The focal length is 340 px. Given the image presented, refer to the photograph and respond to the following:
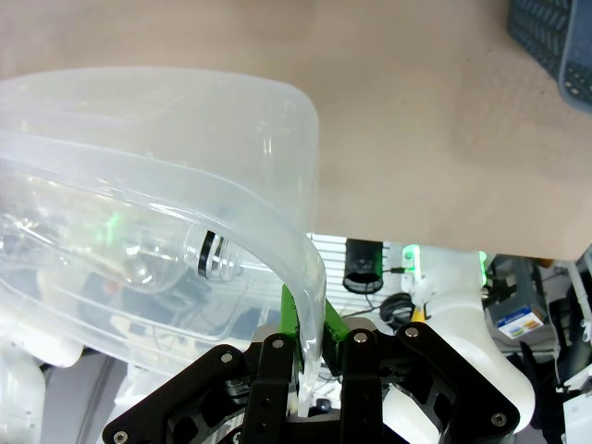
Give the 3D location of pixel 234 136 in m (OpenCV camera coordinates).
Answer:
(-0.068, -0.095, 0.335)

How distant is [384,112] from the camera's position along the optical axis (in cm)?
33.4

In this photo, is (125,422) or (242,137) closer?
(125,422)

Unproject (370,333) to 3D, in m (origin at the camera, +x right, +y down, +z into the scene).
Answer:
(0.023, 0.035, 0.107)

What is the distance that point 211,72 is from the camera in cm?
32.4

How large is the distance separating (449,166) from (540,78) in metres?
0.153

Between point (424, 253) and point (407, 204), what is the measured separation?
22.1 cm

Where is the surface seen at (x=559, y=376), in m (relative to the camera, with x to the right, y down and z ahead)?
(1.439, 0.827, 1.335)

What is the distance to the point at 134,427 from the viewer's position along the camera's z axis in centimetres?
7.1

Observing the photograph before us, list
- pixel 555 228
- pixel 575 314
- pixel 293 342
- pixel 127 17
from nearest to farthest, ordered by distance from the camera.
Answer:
pixel 293 342 < pixel 127 17 < pixel 555 228 < pixel 575 314

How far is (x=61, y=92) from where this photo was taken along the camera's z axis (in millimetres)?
338

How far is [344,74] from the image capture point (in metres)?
0.313

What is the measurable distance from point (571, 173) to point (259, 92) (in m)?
0.399

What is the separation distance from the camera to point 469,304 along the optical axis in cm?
51.1

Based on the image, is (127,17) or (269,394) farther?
(127,17)

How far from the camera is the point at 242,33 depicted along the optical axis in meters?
0.296

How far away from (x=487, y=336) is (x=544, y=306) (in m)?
1.350

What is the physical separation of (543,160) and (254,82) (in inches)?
13.81

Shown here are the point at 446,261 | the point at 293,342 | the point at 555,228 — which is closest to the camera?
the point at 293,342

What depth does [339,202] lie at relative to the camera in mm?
431

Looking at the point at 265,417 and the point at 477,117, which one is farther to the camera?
the point at 477,117

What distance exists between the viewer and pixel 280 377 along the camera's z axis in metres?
0.091

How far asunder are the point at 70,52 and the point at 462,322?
2.318 ft
